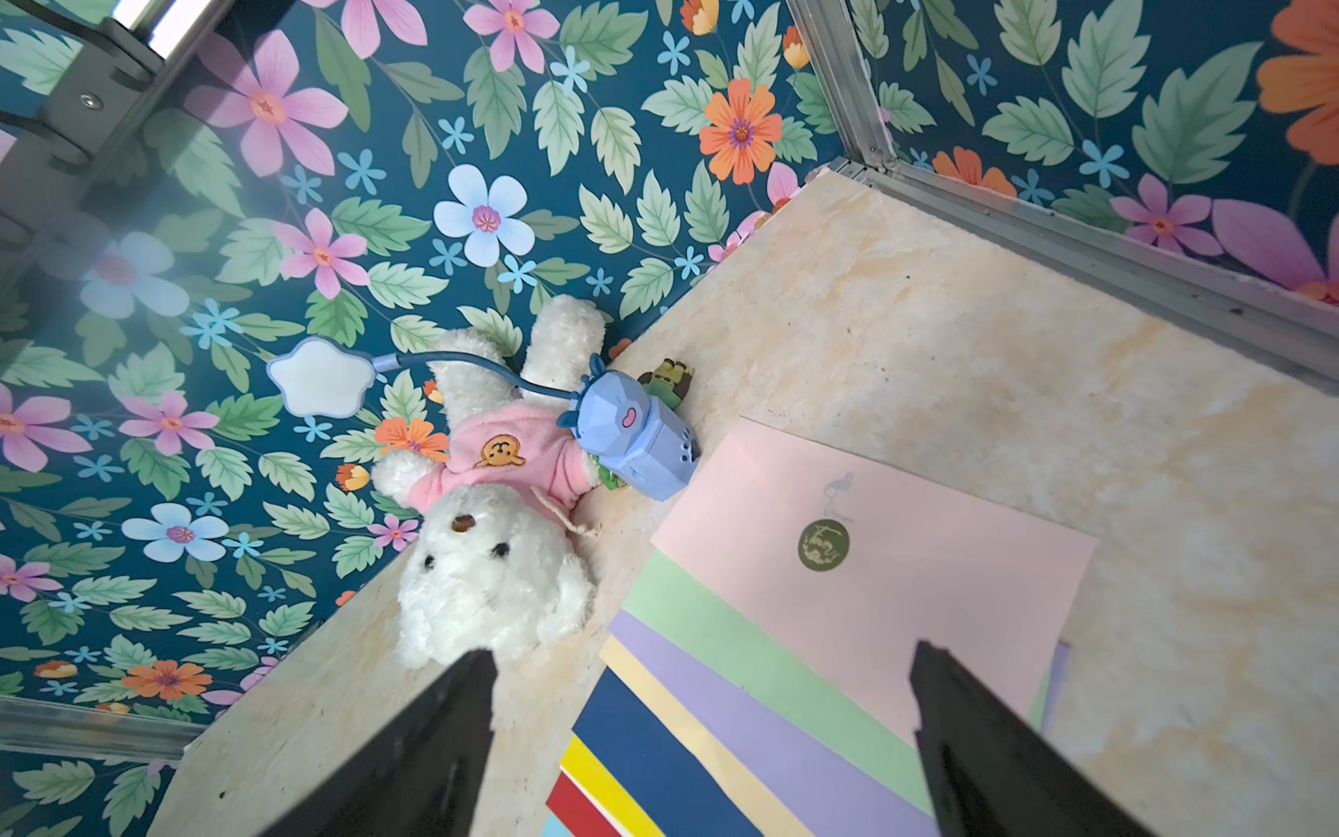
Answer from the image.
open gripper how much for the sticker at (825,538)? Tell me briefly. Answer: Around 2.9 cm across.
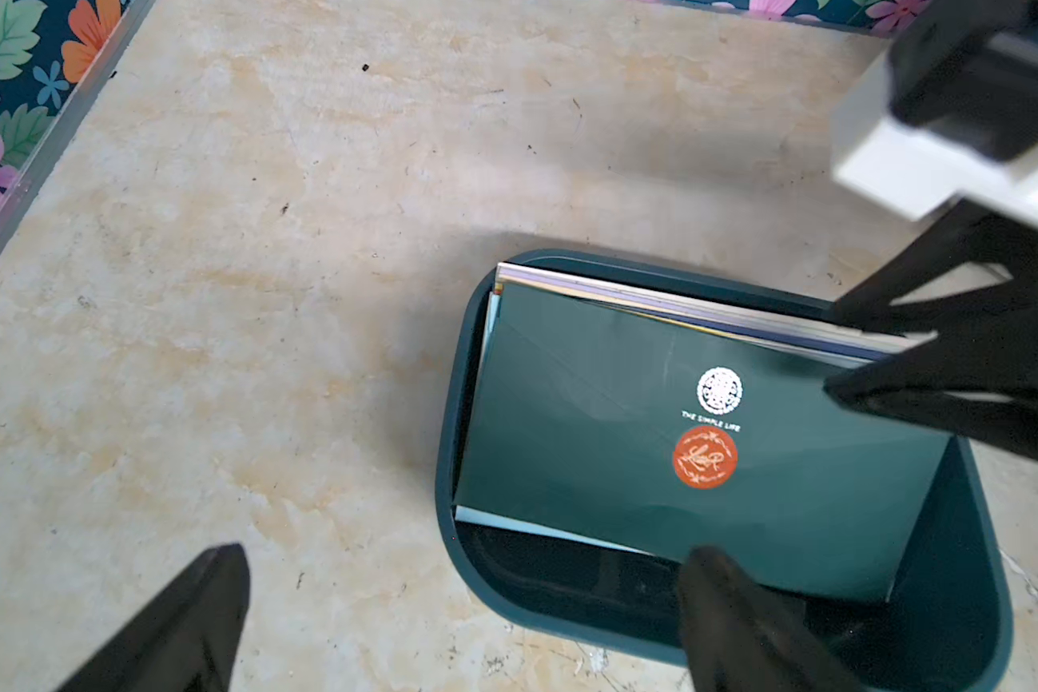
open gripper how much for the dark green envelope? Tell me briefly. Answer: Around 10.0 cm across.
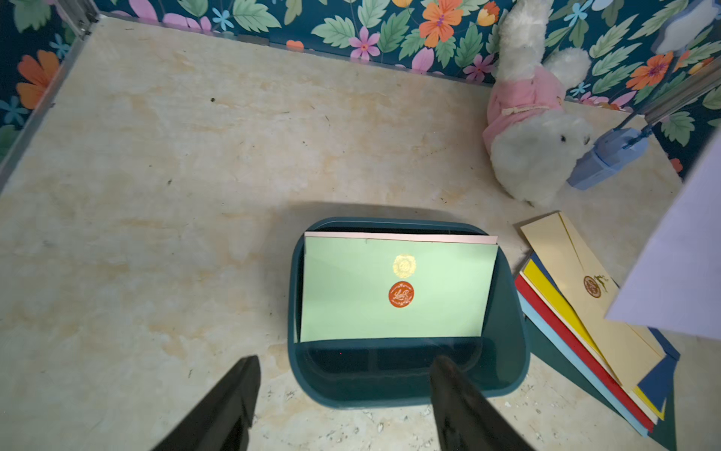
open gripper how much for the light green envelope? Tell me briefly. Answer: Around 10.2 cm across.
